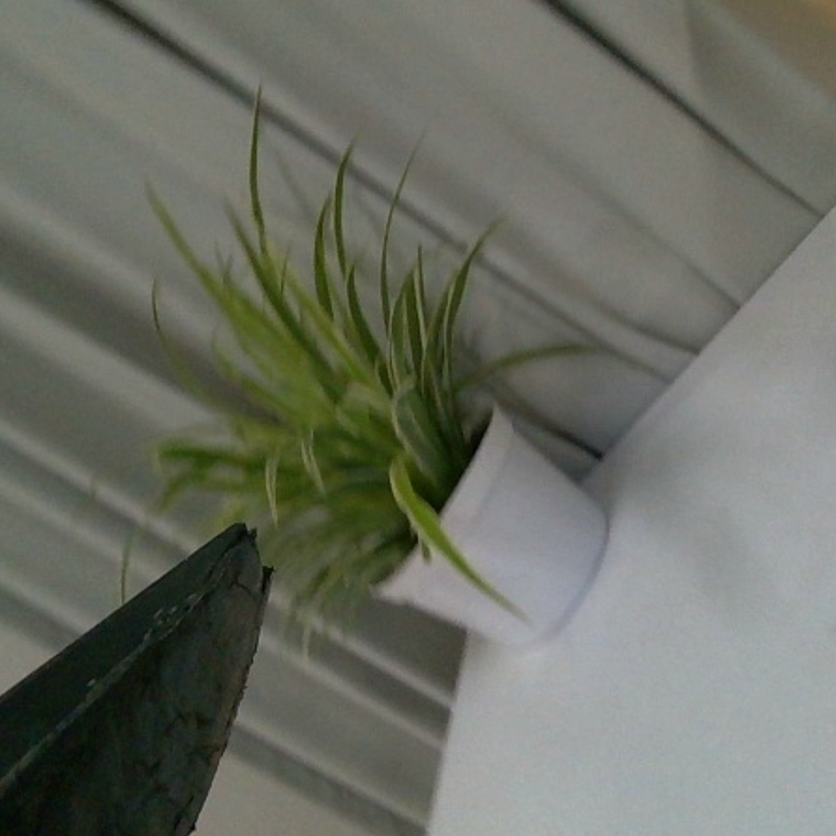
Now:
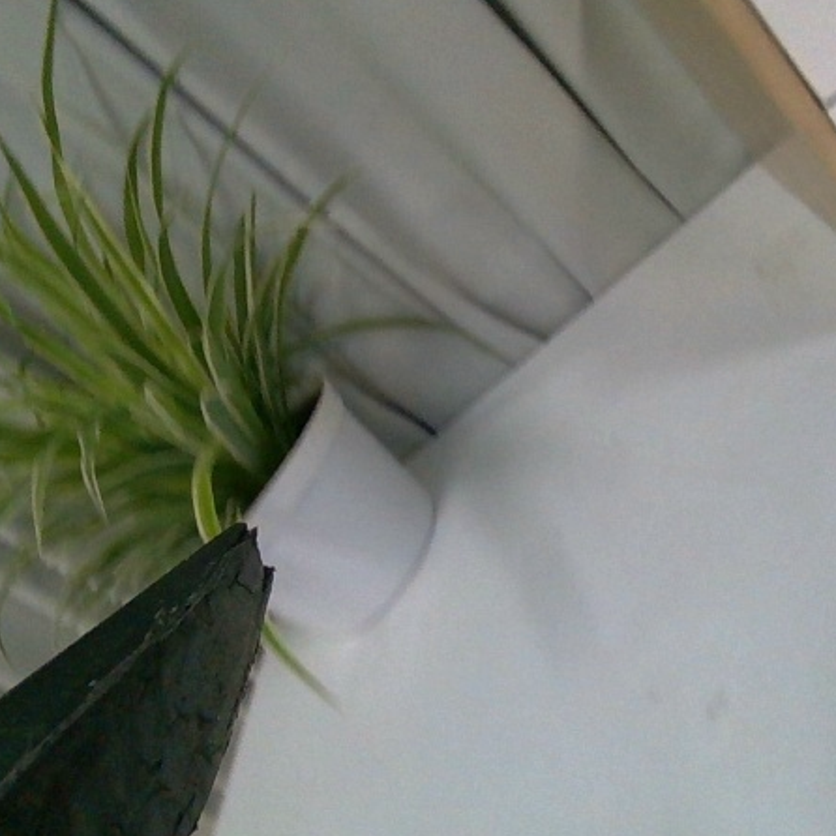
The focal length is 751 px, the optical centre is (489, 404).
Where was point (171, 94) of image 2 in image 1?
[346, 174]
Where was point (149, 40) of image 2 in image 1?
[327, 133]
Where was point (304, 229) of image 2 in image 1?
[464, 271]
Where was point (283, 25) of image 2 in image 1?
[432, 101]
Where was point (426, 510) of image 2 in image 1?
[599, 521]
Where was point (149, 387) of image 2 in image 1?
[344, 411]
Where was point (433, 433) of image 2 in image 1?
[600, 457]
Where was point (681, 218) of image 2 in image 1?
[818, 215]
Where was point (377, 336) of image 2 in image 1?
[538, 366]
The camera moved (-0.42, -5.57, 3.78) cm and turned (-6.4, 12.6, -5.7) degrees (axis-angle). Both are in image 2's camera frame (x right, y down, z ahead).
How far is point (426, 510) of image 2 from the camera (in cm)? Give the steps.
Match in image 1: (599, 521)
Lens distortion: small
Corrected for the turn = (599, 521) rotated by (6.4, -12.6, 5.7) degrees = (425, 438)
Disparity in y = 438 − 510 = -72 px
Pixels from centre = 438 − 404 = 34 px
Depth = (focal length × move down − pixels from centre × move ahead) ÷ disparity = (751 × (-5.57) − 34 × 3.78) ÷ (-72) = (-4183.07 − 128.52) ÷ (-72) = -4311.59 ÷ (-72) = 59.9 cm
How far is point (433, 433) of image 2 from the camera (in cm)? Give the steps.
Match in image 1: (600, 457)
Lens distortion: small
Corrected for the turn = (600, 457) rotated by (6.4, -12.6, 5.7) degrees = (432, 375)
Disparity in y = 375 − 433 = -58 px
Pixels from centre = 375 − 404 = -29 px
Depth = (focal length × move down − pixels from centre × move ahead) ÷ disparity = (751 × (-5.57) − (-29) × 3.78) ÷ (-58) = (-4183.07 − (-109.62)) ÷ (-58) = -4073.45 ÷ (-58) = 70.2 cm
